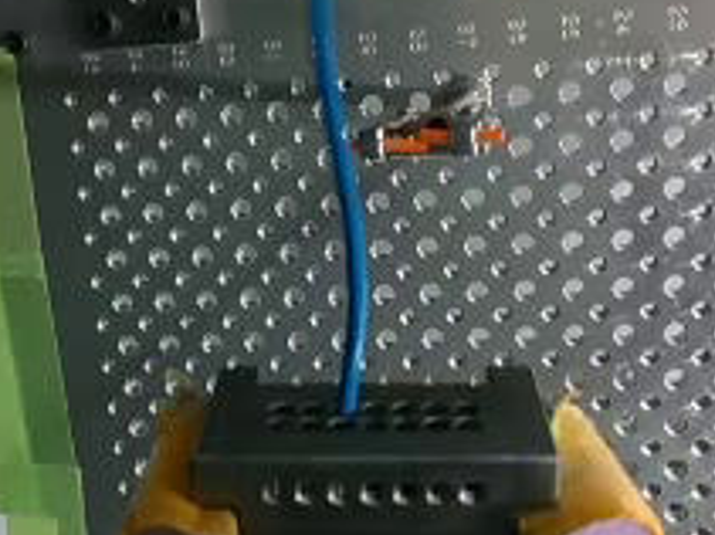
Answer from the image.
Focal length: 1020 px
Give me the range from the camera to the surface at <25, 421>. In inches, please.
approximately 19.0 in
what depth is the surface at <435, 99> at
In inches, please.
approximately 16.4 in
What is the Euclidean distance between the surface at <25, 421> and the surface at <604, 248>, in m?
approximately 0.279 m
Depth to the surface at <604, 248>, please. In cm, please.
approximately 41.9 cm
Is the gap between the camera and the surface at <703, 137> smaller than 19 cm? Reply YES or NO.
NO
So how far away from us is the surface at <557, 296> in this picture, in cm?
approximately 42.6 cm
